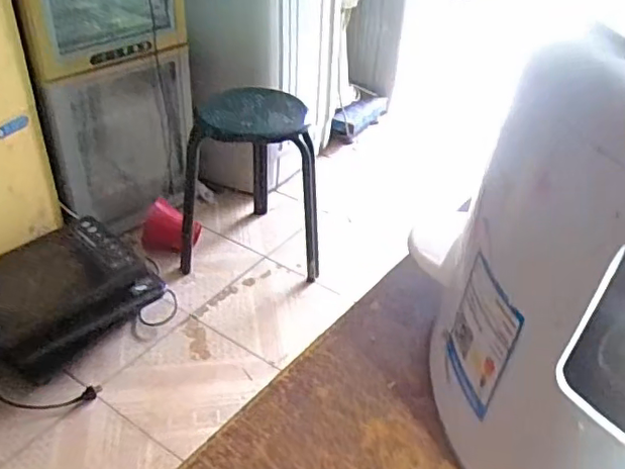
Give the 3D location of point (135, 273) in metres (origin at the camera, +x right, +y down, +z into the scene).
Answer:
(-0.385, 0.085, 1.296)

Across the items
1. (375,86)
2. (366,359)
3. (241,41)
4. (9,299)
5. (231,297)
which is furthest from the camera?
(375,86)

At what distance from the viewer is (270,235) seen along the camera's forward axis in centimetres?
168.9

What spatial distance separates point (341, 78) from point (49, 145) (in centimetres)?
104.1

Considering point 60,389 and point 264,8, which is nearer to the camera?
point 60,389

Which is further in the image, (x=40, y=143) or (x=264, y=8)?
(x=264, y=8)

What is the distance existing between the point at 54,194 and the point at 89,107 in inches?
8.68

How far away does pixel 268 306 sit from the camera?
146.4 cm

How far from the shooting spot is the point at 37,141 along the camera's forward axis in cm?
130.9

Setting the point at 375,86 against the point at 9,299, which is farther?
the point at 375,86

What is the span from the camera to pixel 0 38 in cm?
116.2

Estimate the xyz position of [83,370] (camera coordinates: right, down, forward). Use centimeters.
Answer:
(-46.5, 27.6, 120.2)

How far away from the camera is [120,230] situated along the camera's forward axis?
162.1 centimetres

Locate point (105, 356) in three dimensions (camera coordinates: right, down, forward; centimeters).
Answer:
(-43.4, 25.5, 124.5)

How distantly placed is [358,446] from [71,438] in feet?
3.24

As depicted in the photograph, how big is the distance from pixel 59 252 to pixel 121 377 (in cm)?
30.7

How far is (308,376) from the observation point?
32.6 cm

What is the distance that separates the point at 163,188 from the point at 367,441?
1.45m

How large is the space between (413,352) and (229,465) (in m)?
0.12

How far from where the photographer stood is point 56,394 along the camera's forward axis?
1159mm

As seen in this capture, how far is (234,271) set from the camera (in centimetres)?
155.6

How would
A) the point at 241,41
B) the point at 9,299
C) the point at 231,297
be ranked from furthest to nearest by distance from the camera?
1. the point at 241,41
2. the point at 231,297
3. the point at 9,299

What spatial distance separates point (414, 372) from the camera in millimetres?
336
